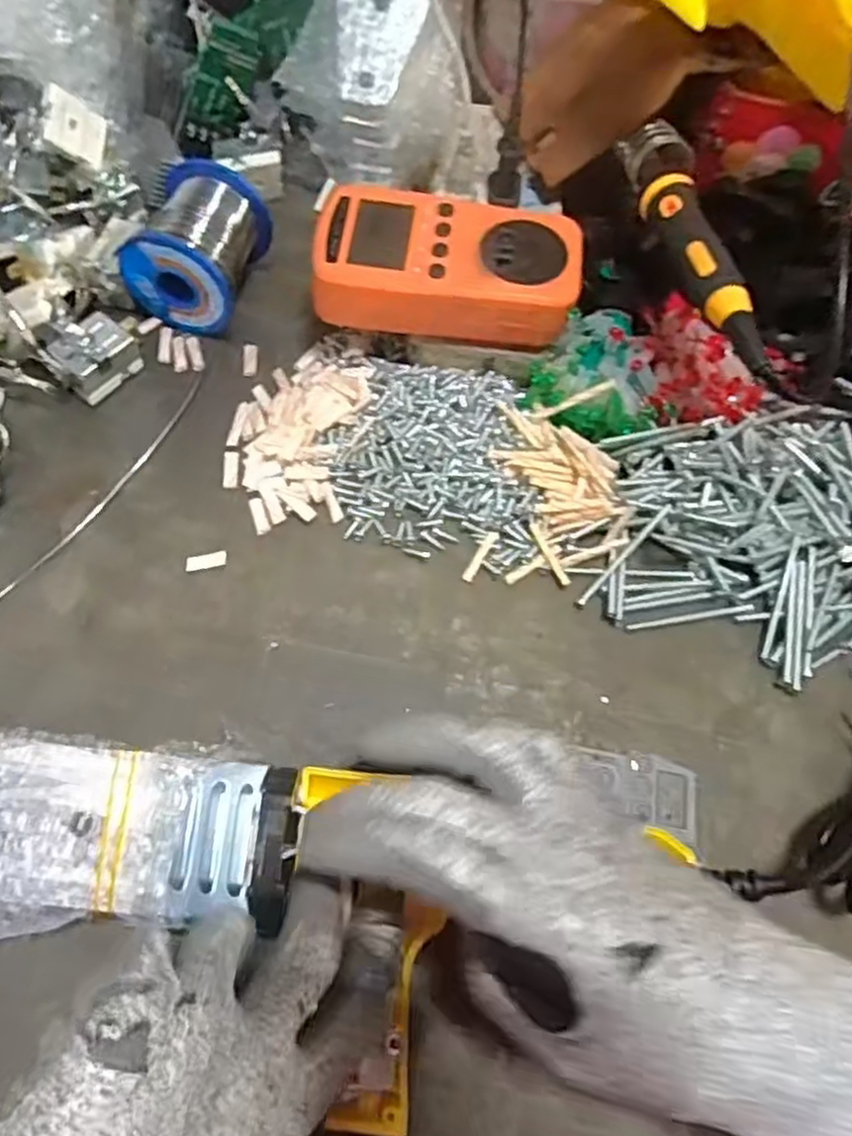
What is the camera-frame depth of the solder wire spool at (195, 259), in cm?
39.3
